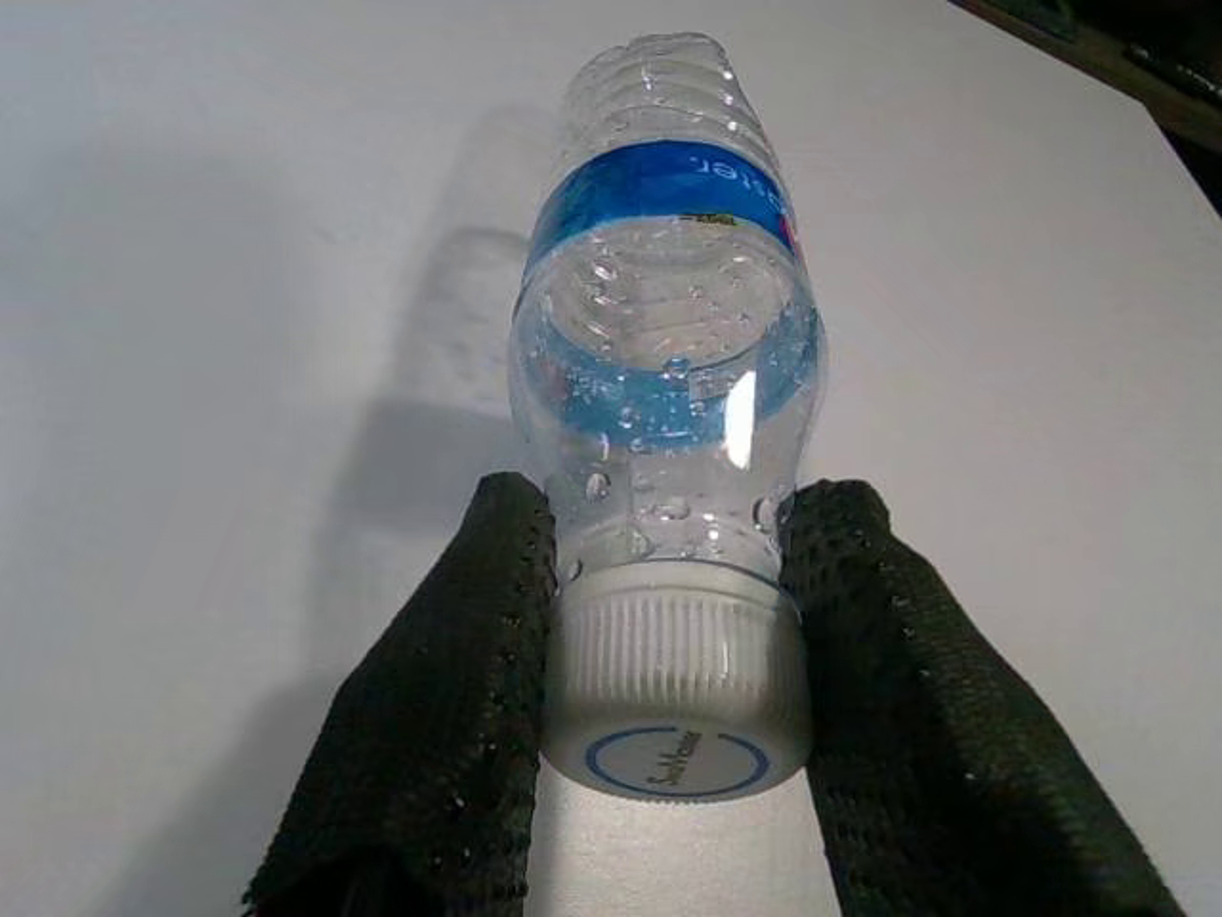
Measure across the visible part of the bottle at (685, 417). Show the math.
Real span: about 4.3 cm
Edge pixels: (516, 417), (810, 417)
Span in the image = 810 - 516 = 294 px
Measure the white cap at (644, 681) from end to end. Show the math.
Real span: about 2.7 cm
Edge pixels: (548, 681), (804, 681)
Span in the image = 804 - 548 = 256 px
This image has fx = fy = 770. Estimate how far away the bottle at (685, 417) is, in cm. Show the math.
Distance = focal length * real span / span in the image = 770 * 4.3 / 294 = 11.3 cm
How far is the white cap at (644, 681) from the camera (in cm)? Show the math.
Distance = focal length * real span / span in the image = 770 * 2.7 / 256 = 8.1 cm
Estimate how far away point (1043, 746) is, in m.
0.060
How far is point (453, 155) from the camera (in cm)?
21.8
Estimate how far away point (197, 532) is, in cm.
13.4
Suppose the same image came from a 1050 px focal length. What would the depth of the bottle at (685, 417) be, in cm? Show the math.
Distance = focal length * real span / span in the image = 1050 * 4.3 / 294 = 15.4 cm
